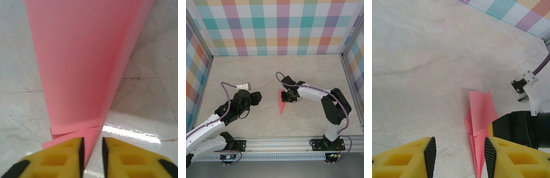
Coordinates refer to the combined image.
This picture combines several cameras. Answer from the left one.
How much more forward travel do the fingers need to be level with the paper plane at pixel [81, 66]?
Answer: 4.1 centimeters.
